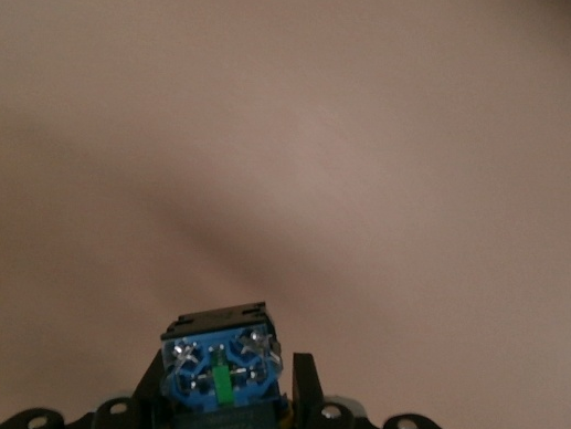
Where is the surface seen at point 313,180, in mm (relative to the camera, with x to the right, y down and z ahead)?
(27, -33, 427)

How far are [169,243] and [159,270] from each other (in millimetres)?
30

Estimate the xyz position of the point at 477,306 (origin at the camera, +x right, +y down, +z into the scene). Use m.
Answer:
(0.196, 0.094, 0.441)

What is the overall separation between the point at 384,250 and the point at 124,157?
0.28m

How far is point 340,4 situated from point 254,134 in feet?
0.48

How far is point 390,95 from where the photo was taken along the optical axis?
1.379 ft

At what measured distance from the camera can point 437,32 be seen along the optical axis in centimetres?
41.6

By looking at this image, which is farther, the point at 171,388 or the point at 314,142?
the point at 314,142

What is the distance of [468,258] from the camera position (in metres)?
0.44

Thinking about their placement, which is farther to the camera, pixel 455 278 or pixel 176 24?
pixel 455 278

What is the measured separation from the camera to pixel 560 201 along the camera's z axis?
433 millimetres

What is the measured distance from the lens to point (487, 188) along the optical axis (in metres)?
0.43

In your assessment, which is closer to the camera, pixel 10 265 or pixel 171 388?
pixel 171 388

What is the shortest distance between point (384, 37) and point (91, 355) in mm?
439

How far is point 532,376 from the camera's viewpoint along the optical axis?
0.45 m

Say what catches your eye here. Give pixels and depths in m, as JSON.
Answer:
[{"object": "button", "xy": [221, 379], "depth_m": 0.127}]

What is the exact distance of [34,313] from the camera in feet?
1.42

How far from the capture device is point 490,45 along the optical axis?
41.7cm
